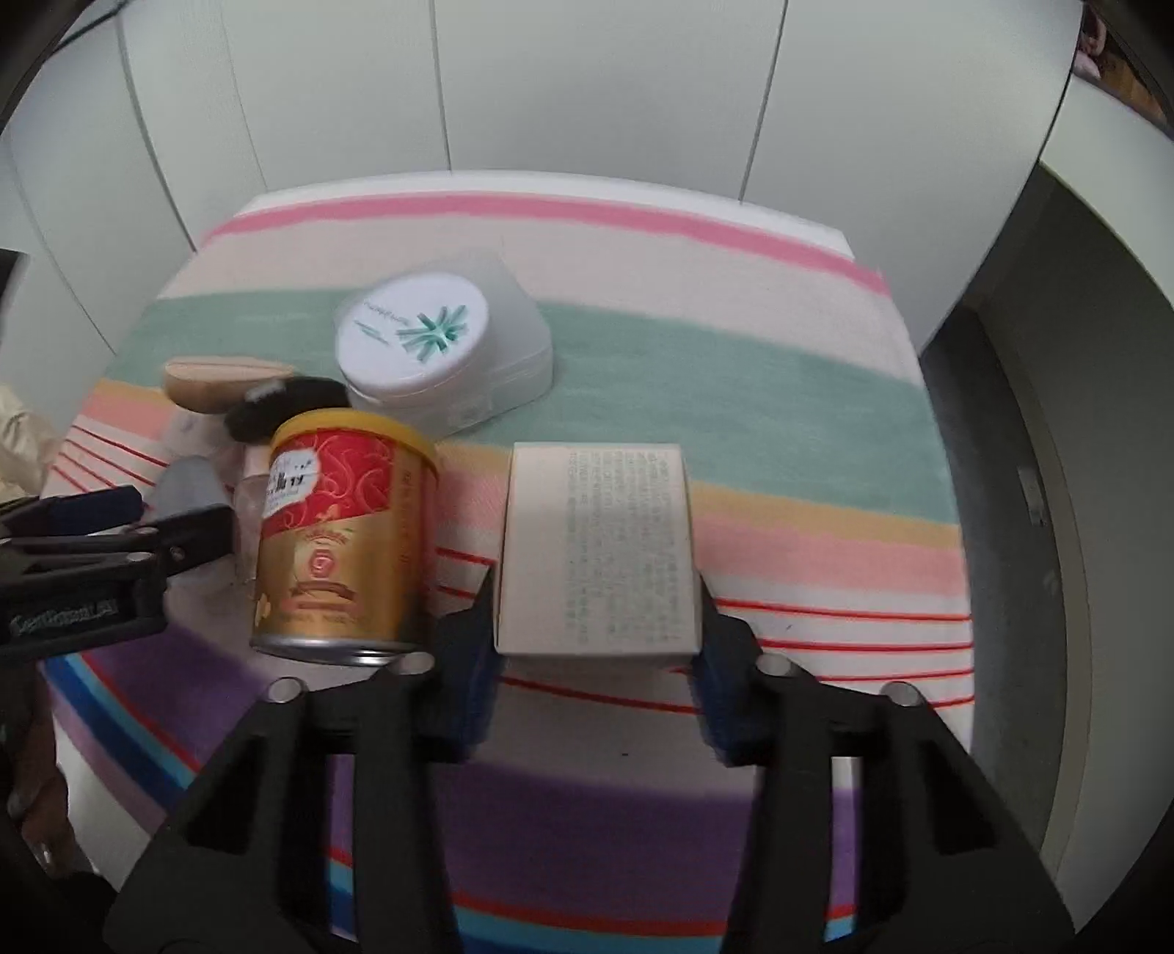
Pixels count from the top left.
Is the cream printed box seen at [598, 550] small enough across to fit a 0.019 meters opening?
No.
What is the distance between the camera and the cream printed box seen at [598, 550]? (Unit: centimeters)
9.7 centimeters.
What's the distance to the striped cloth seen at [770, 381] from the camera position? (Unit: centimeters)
18.3 centimeters.
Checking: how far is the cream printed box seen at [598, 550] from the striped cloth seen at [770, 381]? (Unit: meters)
0.128 meters.
